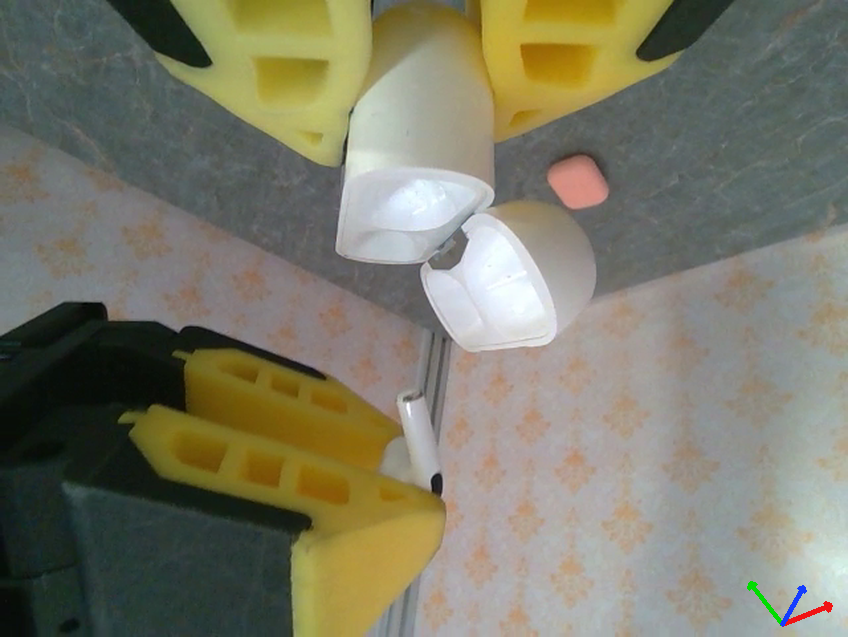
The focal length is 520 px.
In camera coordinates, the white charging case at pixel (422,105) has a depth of 0.065m.
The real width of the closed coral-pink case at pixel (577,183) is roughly 0.045m.
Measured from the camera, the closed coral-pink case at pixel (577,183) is 0.475m away.
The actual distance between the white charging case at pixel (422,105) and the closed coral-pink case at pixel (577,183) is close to 0.442m.
